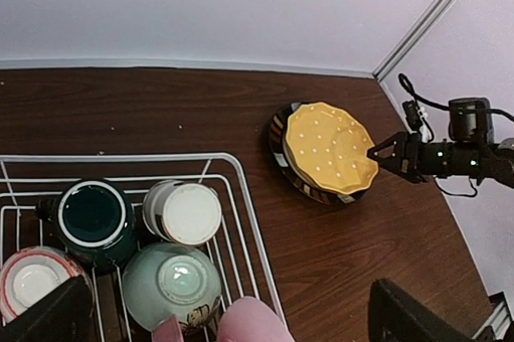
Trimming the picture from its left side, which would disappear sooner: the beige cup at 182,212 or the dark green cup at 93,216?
the dark green cup
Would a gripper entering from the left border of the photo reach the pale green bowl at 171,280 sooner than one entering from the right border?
yes
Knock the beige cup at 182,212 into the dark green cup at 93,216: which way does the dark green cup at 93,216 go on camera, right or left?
left
